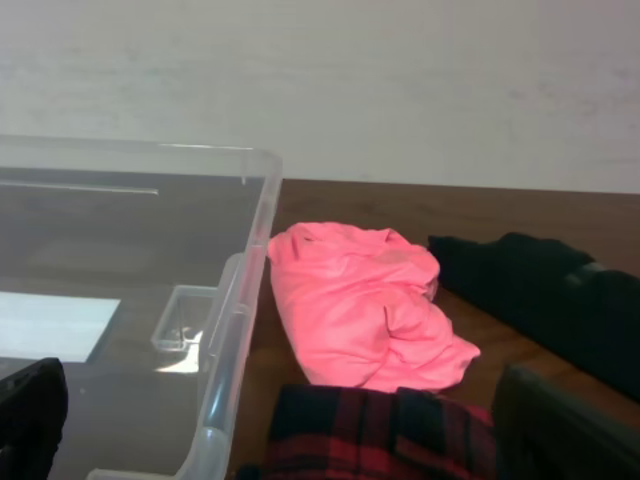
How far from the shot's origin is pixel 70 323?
12.48 inches

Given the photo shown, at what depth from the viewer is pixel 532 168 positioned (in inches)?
24.51

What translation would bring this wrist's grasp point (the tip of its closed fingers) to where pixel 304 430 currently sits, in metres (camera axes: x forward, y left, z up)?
(0.125, -0.001, -0.062)

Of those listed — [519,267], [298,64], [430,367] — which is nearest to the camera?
[430,367]

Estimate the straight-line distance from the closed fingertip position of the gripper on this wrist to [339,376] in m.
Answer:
0.20

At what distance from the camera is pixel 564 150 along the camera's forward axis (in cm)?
61.2

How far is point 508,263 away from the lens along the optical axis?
0.40m

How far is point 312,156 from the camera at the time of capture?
59.3 centimetres

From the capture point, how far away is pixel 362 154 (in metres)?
0.60

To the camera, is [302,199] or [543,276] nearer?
[543,276]

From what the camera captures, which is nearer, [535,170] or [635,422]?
[635,422]

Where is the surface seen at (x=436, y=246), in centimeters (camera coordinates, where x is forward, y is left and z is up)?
(44.3, -11.4, -0.6)

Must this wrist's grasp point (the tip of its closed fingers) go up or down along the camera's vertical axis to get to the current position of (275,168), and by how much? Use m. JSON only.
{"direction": "up", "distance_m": 0.081}

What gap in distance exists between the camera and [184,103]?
0.54 m

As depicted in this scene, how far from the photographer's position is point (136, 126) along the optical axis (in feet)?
1.82

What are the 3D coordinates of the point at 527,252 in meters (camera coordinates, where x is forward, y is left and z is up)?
(0.417, -0.190, -0.012)

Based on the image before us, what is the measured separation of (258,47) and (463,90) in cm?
26.3

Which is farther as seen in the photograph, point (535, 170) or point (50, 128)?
point (535, 170)

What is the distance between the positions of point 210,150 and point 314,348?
0.16 m

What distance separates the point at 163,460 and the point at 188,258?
0.513 feet

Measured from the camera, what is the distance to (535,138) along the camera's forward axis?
0.60 metres

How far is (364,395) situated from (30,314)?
0.27m

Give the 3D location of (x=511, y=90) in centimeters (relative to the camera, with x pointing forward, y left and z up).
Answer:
(56.8, -24.0, 19.0)

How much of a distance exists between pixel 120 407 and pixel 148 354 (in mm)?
46

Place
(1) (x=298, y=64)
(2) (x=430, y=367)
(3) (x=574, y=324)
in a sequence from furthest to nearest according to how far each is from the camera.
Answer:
(1) (x=298, y=64), (3) (x=574, y=324), (2) (x=430, y=367)

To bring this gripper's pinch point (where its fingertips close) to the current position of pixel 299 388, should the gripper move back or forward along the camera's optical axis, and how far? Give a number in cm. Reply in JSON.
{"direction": "forward", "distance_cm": 15.8}

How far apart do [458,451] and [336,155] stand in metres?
0.44
